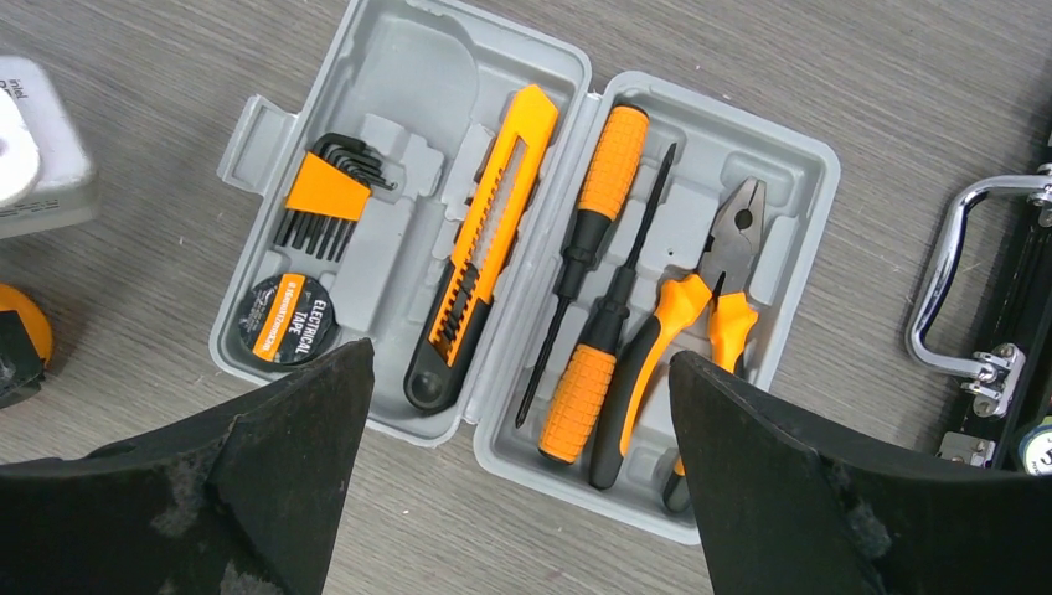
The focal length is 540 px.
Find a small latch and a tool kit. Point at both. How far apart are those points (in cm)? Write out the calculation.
Small latch: pixel (965, 449), depth ≈ 24.5 cm
Tool kit: pixel (575, 228), depth ≈ 25.6 cm
Offset across the image ≈ 20.8 cm
Depth offset = 25.6 - 24.5 = 1.1 cm
Total distance = √(offset across the image² + depth offset²) = √(20.8² + 1.1²) = 20.8 cm
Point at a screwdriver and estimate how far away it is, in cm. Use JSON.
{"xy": [619, 151], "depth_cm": 25.1}
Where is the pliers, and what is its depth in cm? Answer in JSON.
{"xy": [717, 279], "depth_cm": 25.5}
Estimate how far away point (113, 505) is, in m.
0.06
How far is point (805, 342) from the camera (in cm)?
27.4
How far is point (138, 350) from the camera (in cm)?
26.5
